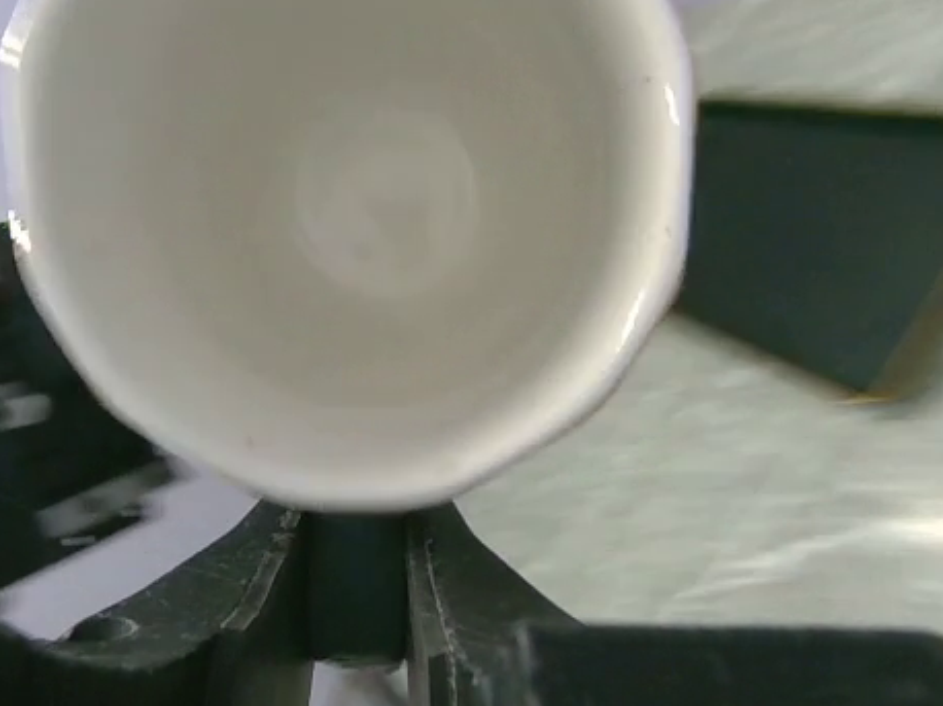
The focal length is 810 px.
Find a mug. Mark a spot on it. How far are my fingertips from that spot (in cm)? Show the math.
Where the fingertips would meet: pixel (361, 483), depth ≈ 14.9 cm
Mug: pixel (348, 149), depth ≈ 11.8 cm
Ahead = object depth − fingertip depth = 11.8 − 14.9 = -3.1 cm
Right of the fingertips ≈ -0.1 cm
Down from the fingertips ≈ -5.2 cm
Straight-line distance = √(ahead² + right² + down²) = √((-3.1)² + (-0.1)² + (-5.2)²) = 6.1 cm
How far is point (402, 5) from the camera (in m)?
0.103
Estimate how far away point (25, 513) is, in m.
0.222
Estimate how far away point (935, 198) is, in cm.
48.1
